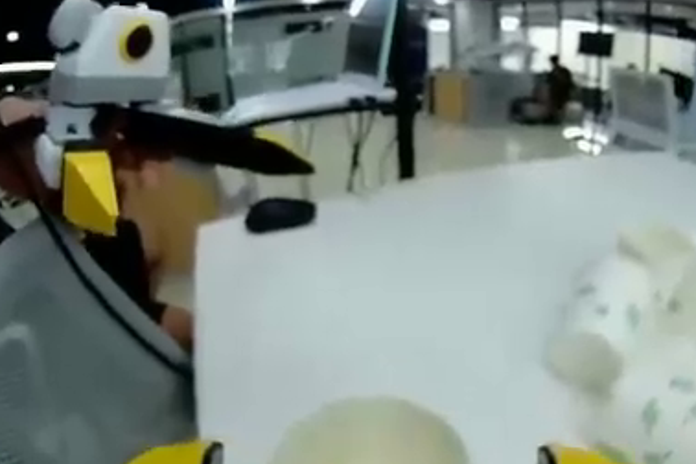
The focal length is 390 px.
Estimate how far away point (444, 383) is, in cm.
26.1
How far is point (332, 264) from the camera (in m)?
0.413
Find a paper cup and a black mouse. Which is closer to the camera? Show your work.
Paper cup: at (610, 306), depth ≈ 22.9 cm
Black mouse: at (275, 214), depth ≈ 49.5 cm
Comparison: 22.9 < 49.5
Closer to the camera: paper cup
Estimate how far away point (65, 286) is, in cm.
19.6
